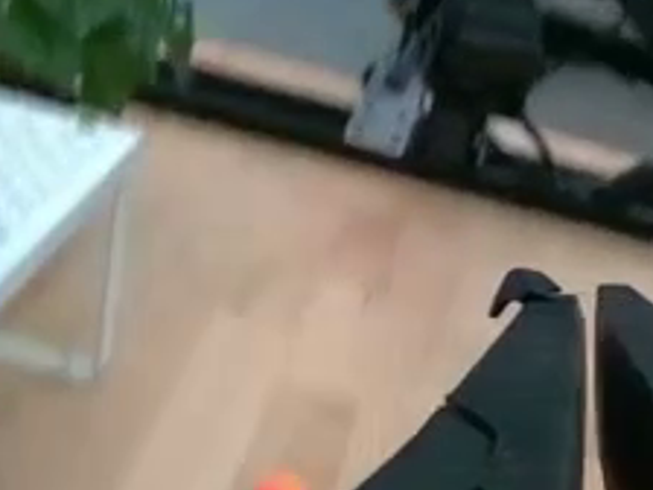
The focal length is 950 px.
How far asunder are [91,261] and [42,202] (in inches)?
8.41

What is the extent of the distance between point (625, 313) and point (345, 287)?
0.536 m

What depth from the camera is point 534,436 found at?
0.228ft

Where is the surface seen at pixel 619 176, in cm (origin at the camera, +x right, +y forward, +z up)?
(24.4, 76.0, 5.6)

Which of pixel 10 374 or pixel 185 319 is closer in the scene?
pixel 10 374

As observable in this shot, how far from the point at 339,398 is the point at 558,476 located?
1.568 ft

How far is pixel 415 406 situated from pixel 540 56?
0.333 meters

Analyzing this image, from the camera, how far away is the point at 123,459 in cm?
47.5

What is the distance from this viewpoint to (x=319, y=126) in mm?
795

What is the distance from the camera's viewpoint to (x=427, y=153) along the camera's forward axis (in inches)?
30.58

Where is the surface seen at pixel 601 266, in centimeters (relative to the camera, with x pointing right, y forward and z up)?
(21.4, 71.4, -1.8)

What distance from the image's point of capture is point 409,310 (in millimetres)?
620

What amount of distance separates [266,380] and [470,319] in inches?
6.01

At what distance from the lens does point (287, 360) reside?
0.556 metres

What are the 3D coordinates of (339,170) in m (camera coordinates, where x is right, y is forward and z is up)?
(0.013, 0.766, 0.060)

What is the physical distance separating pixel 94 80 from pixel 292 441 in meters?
0.210

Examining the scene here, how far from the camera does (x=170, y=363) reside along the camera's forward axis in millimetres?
539

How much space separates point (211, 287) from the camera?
1.973 ft

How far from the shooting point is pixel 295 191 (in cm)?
72.5
